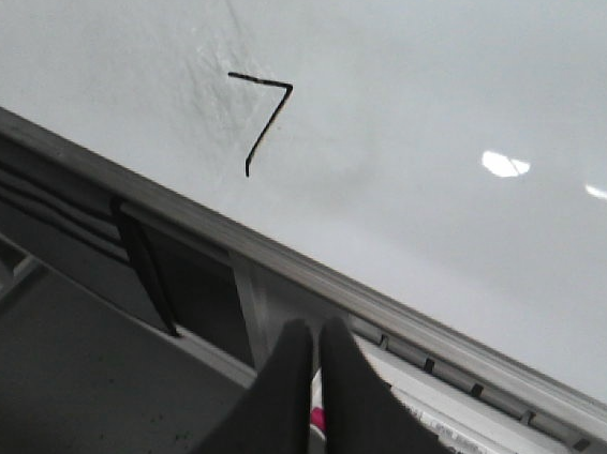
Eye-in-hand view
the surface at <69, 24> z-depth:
0.385 metres
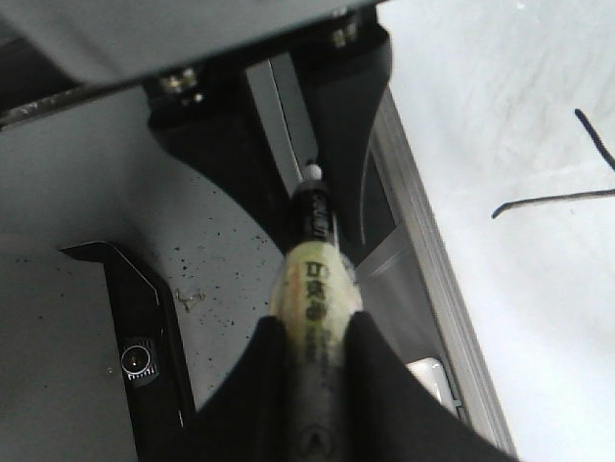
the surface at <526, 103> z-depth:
0.249 metres
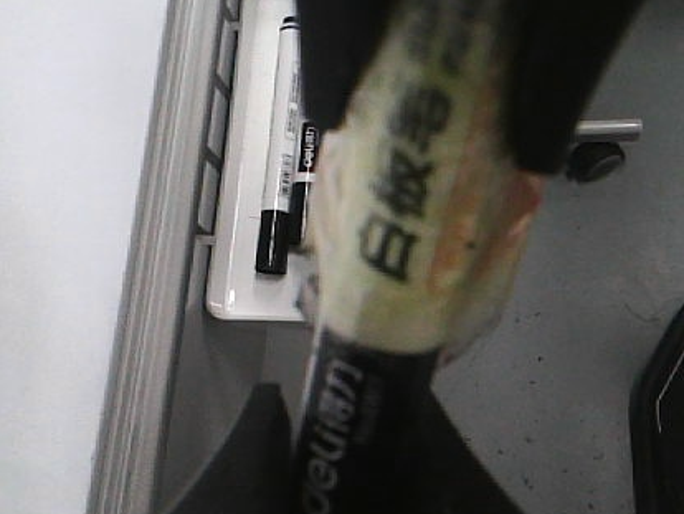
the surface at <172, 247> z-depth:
0.250 metres
